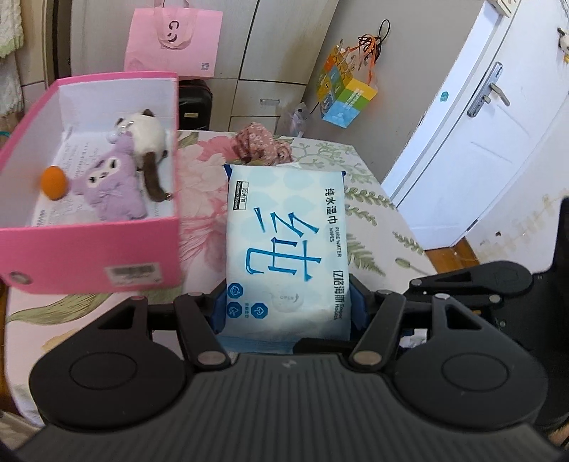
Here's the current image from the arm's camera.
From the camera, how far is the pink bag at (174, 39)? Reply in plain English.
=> In this image, the depth of the pink bag at (174, 39) is roughly 66.0 cm.
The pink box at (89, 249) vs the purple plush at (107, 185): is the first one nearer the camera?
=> yes
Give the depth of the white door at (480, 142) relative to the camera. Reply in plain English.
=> The white door at (480, 142) has a depth from the camera of 77.4 cm.
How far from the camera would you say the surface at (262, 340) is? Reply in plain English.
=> The distance between the camera and the surface at (262, 340) comes out to 12.0 cm.
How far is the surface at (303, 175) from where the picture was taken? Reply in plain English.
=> The distance between the lens and the surface at (303, 175) is 15.9 cm.
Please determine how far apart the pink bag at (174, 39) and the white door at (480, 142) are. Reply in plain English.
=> Straight-line distance, the pink bag at (174, 39) to the white door at (480, 142): 114.0 cm.
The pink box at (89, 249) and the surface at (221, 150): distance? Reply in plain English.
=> The direct distance between the pink box at (89, 249) and the surface at (221, 150) works out to 28.8 cm.
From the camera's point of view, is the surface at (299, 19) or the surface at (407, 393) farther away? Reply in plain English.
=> Ranking the surface at (407, 393) and the surface at (299, 19) by depth, the farther comes out as the surface at (299, 19).
